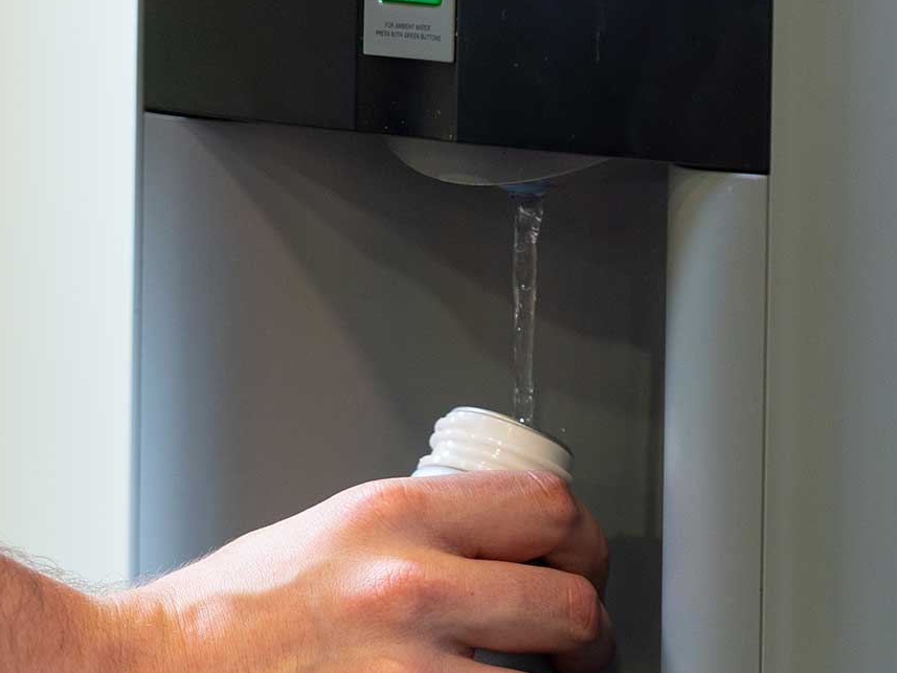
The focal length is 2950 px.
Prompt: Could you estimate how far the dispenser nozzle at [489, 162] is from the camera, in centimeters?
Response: 76

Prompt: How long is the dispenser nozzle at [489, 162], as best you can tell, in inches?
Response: 2

